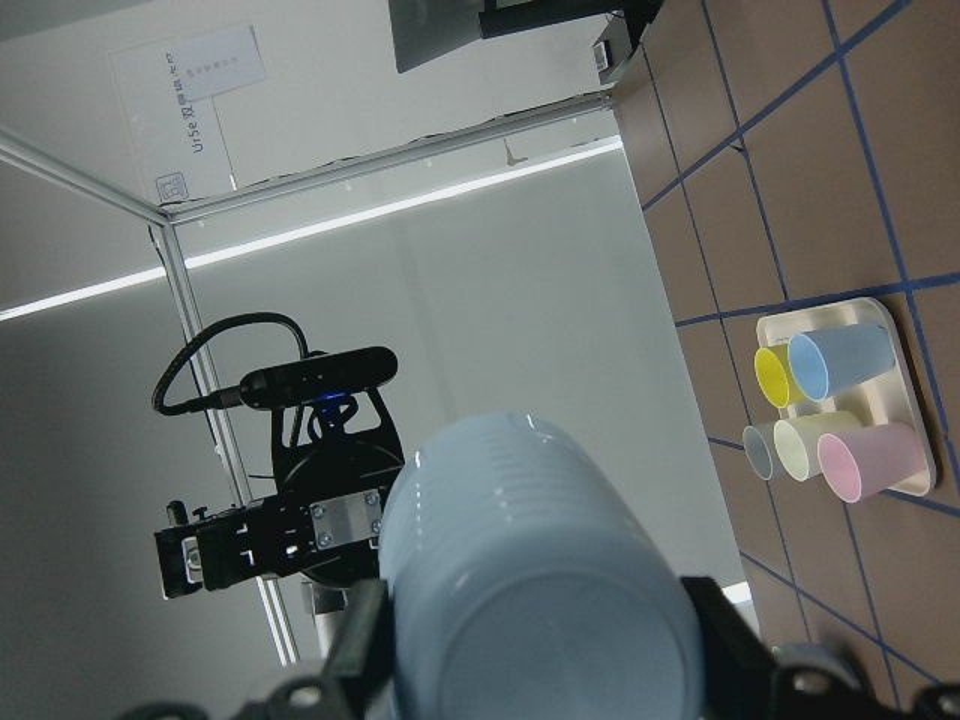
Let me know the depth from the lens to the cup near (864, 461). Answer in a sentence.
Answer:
It's about 70.9 cm away.
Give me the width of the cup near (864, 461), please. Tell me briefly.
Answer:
About 6.3 cm.
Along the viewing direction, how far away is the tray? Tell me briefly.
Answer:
76.7 cm, roughly.
